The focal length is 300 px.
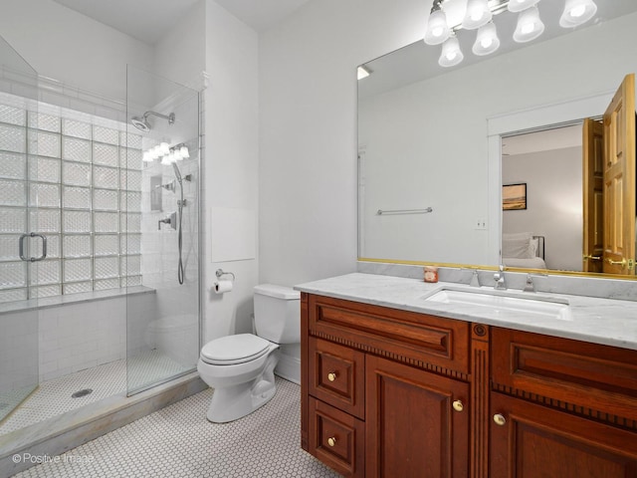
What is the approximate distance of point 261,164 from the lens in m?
2.59

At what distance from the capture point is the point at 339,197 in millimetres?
2084

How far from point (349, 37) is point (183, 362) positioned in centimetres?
256

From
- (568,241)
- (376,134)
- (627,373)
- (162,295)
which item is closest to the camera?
(627,373)

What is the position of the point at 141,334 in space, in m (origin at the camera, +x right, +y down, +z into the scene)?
(-1.25, 0.67, 2.16)

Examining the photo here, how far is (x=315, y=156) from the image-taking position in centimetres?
222

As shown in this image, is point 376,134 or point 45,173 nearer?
point 376,134

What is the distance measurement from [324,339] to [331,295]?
0.22 m

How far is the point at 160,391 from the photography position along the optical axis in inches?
78.6

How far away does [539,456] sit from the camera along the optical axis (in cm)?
88

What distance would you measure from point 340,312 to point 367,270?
64 cm

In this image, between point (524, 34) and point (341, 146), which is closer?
point (524, 34)

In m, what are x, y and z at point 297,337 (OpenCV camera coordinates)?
(-0.15, 0.67, 2.09)

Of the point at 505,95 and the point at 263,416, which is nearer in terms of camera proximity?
the point at 505,95

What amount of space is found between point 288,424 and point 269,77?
2562mm

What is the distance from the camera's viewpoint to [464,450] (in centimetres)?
100

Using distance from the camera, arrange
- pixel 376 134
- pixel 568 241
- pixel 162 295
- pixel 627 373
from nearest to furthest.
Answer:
1. pixel 627 373
2. pixel 568 241
3. pixel 376 134
4. pixel 162 295

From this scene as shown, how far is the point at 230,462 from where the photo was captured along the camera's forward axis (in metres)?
1.53

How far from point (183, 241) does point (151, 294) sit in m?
0.46

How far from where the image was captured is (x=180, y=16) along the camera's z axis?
2424mm

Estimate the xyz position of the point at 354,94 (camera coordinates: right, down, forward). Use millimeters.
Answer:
(239, -952, 2000)

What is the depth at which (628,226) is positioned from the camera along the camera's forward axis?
3.87 feet

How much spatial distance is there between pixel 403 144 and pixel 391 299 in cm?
101
